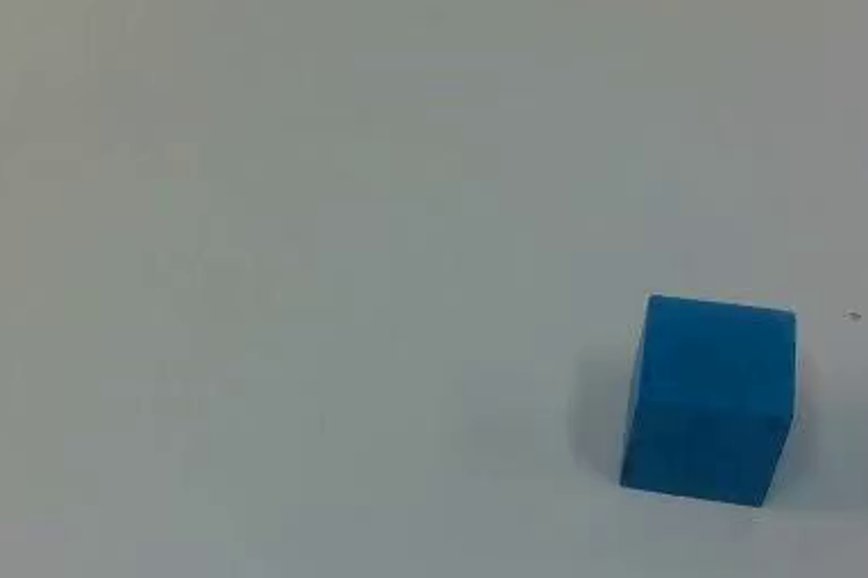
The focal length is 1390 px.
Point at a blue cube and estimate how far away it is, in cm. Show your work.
Position in the image: (715, 400)
Edge pixels: (700, 497), (726, 301)
Size in pixels = √((726 − 700)² + (497 − 301)²) = 198 px
Physical size ≈ 6.8 cm
Distance = focal length × physical size / size in pixels = 1390 × 6.8 / 198 = 47.7 cm
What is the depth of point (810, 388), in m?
0.520
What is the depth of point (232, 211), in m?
0.604
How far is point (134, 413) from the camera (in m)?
0.529
